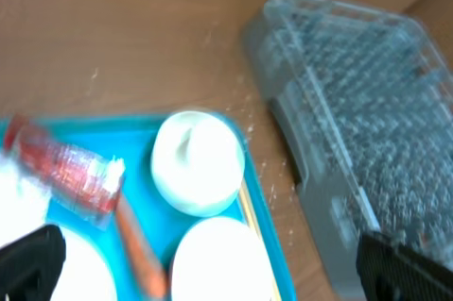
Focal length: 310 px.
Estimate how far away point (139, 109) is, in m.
0.42
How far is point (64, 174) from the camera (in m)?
0.33
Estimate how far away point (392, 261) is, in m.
0.08
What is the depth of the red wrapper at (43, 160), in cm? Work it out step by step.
True size ≈ 13.0 cm
Endpoints: (4, 143), (117, 193)
Size in the image = √((117 − 4)² + (193 − 143)²) = 124 px
Depth = focal length × true size / size in the image = 310 × 13.0 / 124 = 32.5 cm
